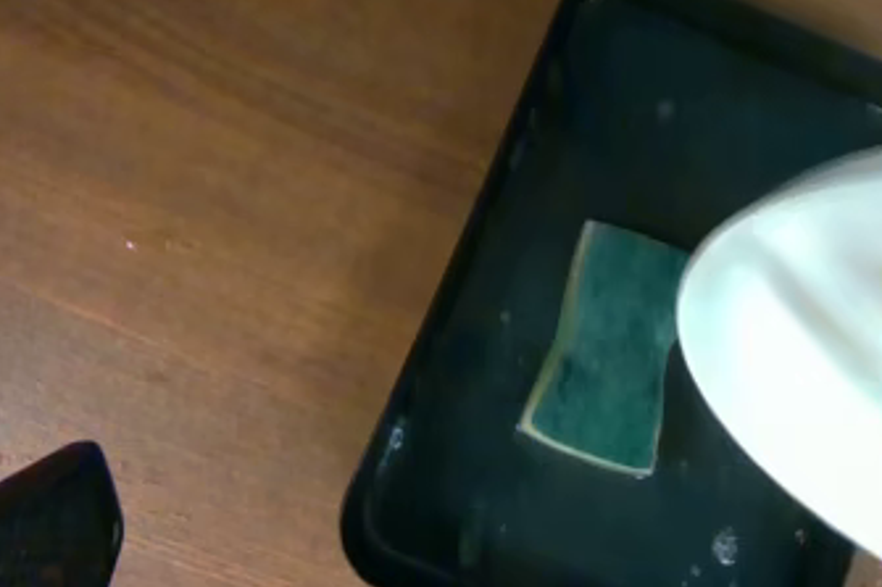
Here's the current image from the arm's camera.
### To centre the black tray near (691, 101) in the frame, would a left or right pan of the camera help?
right

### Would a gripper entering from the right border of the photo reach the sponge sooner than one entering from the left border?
yes

